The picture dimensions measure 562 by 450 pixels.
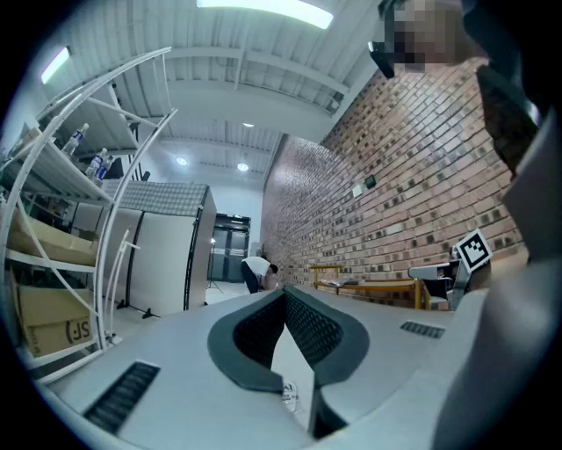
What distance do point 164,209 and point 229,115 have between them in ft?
4.867

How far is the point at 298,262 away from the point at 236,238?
14.528 feet

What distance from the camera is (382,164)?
0.823 metres

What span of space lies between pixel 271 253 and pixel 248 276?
1.328 m

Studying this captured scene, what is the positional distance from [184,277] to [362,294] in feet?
5.803

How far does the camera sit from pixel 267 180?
6.054 meters

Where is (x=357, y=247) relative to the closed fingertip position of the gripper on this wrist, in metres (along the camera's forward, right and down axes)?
(0.894, 0.619, 0.157)

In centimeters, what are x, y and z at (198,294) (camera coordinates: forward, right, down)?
(151.5, -116.5, 100.7)

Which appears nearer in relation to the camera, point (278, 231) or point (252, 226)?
point (278, 231)

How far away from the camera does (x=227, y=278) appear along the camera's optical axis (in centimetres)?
517.2

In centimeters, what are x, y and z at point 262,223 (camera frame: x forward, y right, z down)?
(562.6, -82.9, 6.7)

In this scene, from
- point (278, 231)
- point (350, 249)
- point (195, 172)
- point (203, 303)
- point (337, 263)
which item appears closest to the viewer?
point (350, 249)

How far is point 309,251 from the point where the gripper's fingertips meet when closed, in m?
1.711

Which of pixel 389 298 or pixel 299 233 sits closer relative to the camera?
pixel 389 298

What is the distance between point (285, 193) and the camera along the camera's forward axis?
10.042 feet

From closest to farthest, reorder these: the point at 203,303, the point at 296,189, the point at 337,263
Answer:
the point at 337,263 < the point at 203,303 < the point at 296,189

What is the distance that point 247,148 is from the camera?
203.65 inches

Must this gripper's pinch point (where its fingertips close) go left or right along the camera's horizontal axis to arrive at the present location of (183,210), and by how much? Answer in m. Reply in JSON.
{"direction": "left", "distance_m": 1.275}

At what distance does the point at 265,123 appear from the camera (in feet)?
4.885

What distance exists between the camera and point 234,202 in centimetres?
605.6

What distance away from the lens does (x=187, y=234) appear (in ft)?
4.580

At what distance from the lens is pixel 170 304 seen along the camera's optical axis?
109.1 centimetres

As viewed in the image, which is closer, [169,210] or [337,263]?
[337,263]

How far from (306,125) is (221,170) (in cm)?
600.9

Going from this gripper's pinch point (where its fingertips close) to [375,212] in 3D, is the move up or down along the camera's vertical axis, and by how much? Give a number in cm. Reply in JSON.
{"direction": "up", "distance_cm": 12.8}

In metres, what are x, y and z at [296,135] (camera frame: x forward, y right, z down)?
(1.659, 0.196, -1.211)

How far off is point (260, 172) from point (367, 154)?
6.459 m
